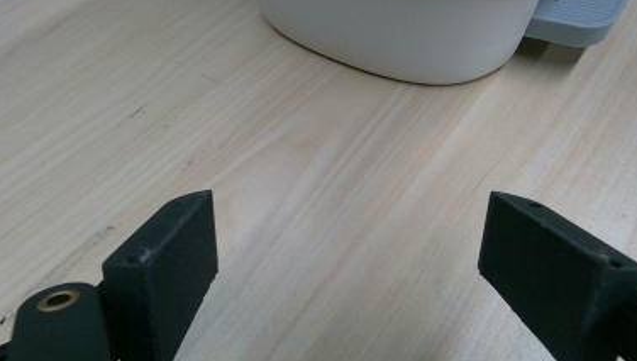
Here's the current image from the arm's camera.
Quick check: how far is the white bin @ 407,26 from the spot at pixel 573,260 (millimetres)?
136 mm.
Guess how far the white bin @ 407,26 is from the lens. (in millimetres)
174 mm.
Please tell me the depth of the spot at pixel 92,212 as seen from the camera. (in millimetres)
179 mm.
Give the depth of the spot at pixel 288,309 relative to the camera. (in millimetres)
141 mm.
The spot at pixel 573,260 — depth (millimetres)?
71 mm.
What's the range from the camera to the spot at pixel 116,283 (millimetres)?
65 mm.
